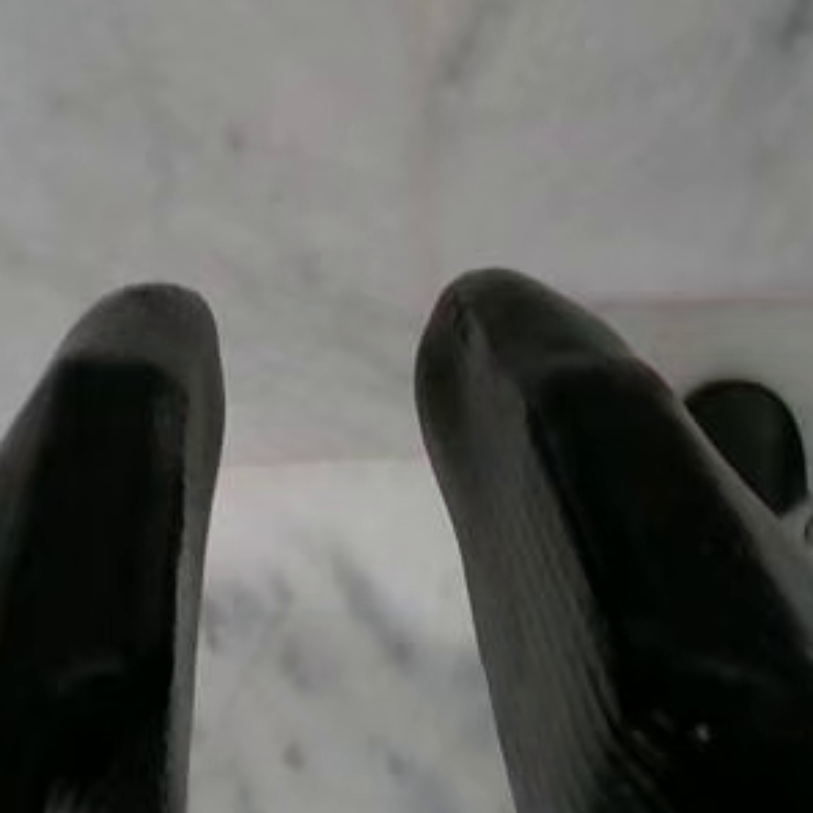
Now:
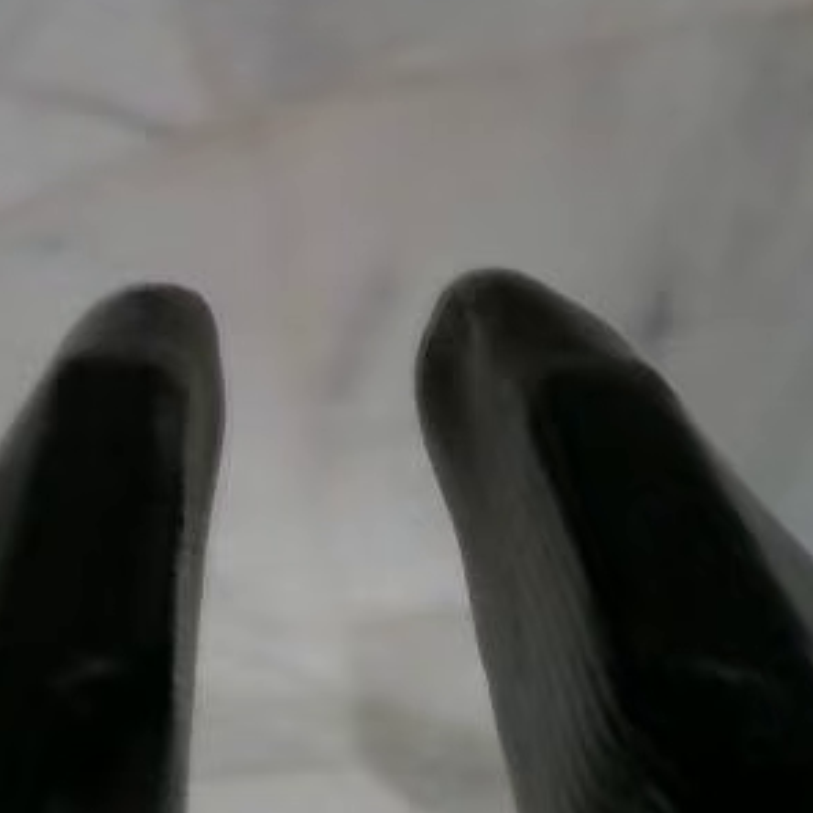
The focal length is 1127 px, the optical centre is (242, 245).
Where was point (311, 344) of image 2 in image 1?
[428, 32]
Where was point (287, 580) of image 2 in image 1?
[380, 262]
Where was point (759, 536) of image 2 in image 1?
on the gripper
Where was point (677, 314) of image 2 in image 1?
out of view
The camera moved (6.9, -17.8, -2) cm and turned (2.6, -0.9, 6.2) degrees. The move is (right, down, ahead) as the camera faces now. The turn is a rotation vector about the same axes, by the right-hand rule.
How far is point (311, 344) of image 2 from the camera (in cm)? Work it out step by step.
Match in image 1: (428, 32)
Lens distortion: small
With the camera's turn undone = (428, 32) rotated by (-2.6, 0.9, -6.2) degrees = (423, 64)
Shift in y = 64 - 344 = -280 px
Pixels from centre = 64 - 245 = -181 px
Depth = (focal length * move down - pixels from centre * move ahead) / shift = (1127 * (-17.8) - (-181) * (-2)) / (-280) = (-20060.6 - 362) / (-280) = -20422.6 / (-280) = 72.9 cm
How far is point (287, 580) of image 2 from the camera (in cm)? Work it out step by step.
Match in image 1: (380, 262)
Lens distortion: small
With the camera's turn undone = (380, 262) rotated by (-2.6, 0.9, -6.2) degrees = (402, 297)
Shift in y = 297 - 580 = -283 px
Pixels from centre = 297 - 245 = 52 px
Depth = (focal length * move down - pixels from centre * move ahead) / shift = (1127 * (-17.8) - 52 * (-2)) / (-283) = (-20060.6 - (-104)) / (-283) = -19956.6 / (-283) = 70.5 cm
